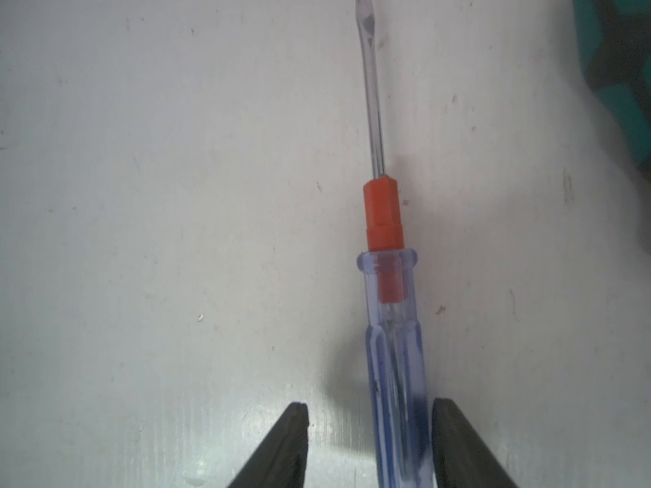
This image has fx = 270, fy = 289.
Q1. The point at (307,87) or the point at (121,90): which one is farther away from the camera?
A1. The point at (121,90).

Q2. What's the z-distance of the point at (389,153) from the camera (millimeters)?
A2. 103 millimeters.

Q3. Is the camera closer to the point at (312,293) than to the point at (55,335)?
A3. Yep.

Q4. What's the z-distance of the point at (537,175) from the camera (millimeters)?
A4. 88 millimeters.

